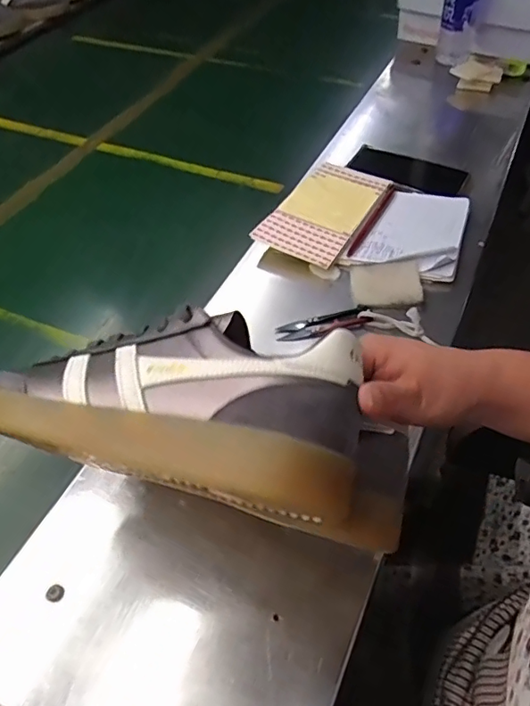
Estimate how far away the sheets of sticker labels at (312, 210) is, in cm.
66.8
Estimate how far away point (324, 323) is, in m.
0.559
